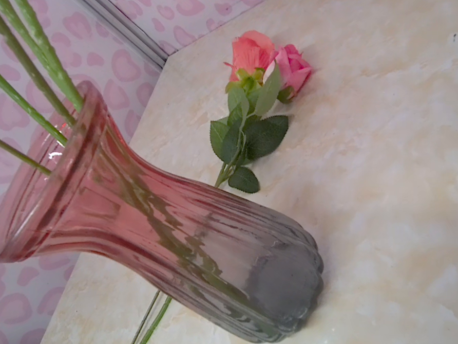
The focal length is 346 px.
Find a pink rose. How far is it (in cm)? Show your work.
Pixel: (294, 67)
Edges: (277, 52), (303, 85)
Size in pixels = sqrt((303 - 277)^2 + (85 - 52)^2) = 42 px
Physical size ≈ 4.6 cm
Distance = focal length * physical size / size in pixels = 346 * 4.6 / 42 = 37.9 cm
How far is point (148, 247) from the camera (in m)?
0.20
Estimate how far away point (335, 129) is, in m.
0.36
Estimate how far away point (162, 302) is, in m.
0.43
